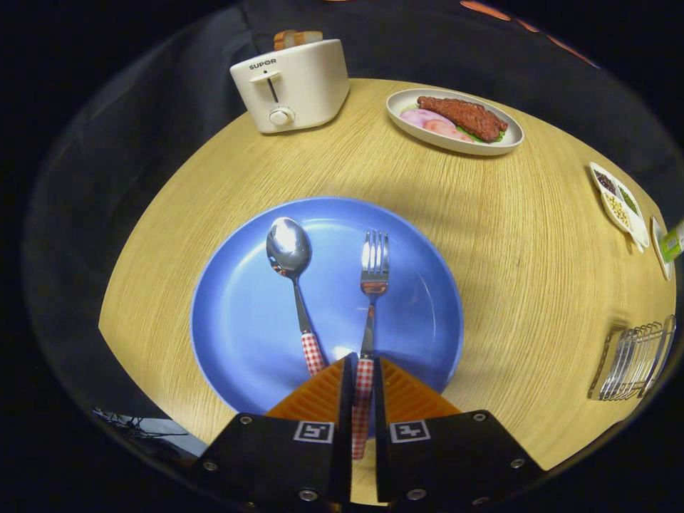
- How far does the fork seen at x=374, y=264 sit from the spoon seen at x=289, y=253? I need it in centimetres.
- about 6.9 centimeters
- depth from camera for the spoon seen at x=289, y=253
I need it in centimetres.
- about 18.8 centimeters
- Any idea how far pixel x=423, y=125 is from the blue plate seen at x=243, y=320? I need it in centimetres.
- about 33.2 centimeters
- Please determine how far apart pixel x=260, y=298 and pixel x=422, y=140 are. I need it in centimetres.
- about 28.5 centimeters
